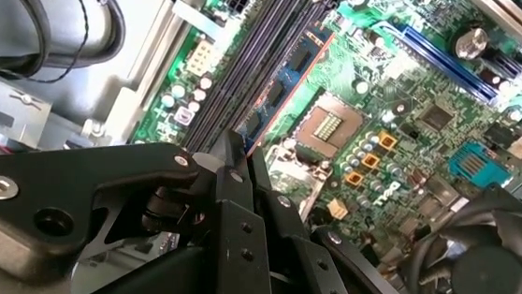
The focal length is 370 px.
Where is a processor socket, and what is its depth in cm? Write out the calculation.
Location: (330, 121)
Edges: (315, 150), (344, 104)
Size in pixels = sqrt((344 - 315)^2 + (150 - 104)^2) = 54 px
Physical size ≈ 3.9 cm
Distance = focal length * physical size / size in pixels = 370 * 3.9 / 54 = 26.7 cm
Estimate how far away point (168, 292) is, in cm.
7.2
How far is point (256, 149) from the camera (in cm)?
15.4
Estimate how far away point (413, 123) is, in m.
0.27
